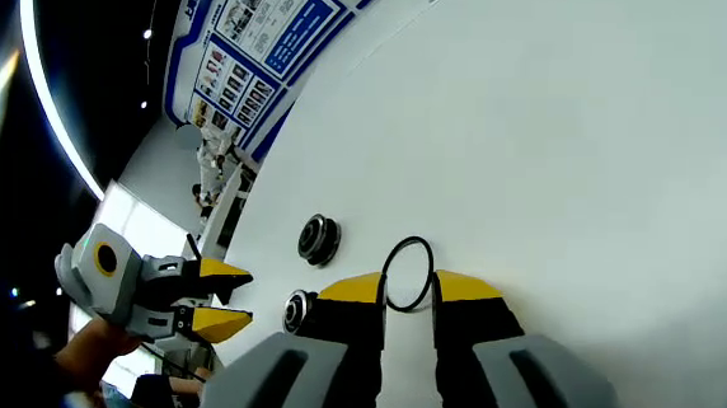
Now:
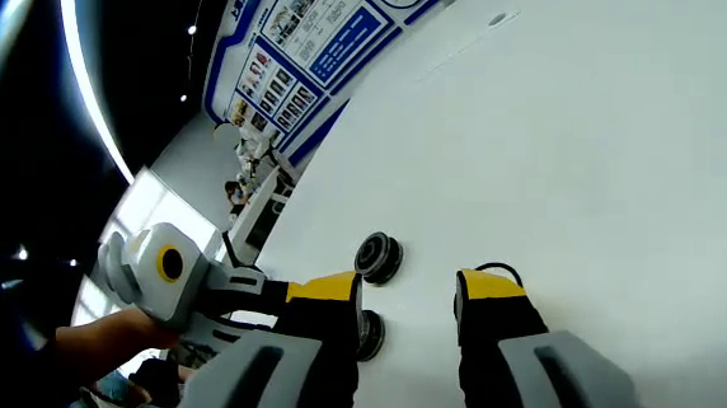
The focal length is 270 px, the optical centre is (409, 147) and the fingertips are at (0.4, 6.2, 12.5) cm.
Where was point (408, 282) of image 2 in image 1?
[348, 261]
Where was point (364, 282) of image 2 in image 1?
[307, 265]
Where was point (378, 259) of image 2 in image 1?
[316, 240]
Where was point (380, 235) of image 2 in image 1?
[318, 217]
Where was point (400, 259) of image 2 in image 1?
[339, 239]
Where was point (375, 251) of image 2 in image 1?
[313, 232]
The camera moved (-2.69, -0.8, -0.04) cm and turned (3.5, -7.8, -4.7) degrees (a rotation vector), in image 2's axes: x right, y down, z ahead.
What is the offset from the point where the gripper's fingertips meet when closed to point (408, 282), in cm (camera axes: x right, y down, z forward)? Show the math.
In image 1: (348, 261)
Lens distortion: too large to triangulate
Depth by eye ~ 18.1 cm
Right of the camera ~ -0.1 cm
Down from the camera ~ 10.0 cm
Offset = (right, down, depth) - fingertips = (-0.1, 10.0, 18.1) - (0.4, 6.2, 12.5) = (-0.5, 3.8, 5.6) cm
Between the fingers? no
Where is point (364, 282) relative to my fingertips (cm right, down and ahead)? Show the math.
In image 1: (307, 265)
Lens distortion: too large to triangulate
Depth by eye ~ 21.8 cm
Right of the camera ~ -4.1 cm
Down from the camera ~ 12.2 cm
Offset = (right, down, depth) - fingertips = (-4.1, 12.2, 21.8) - (0.4, 6.2, 12.5) = (-4.5, 6.0, 9.3) cm
Between the fingers? no
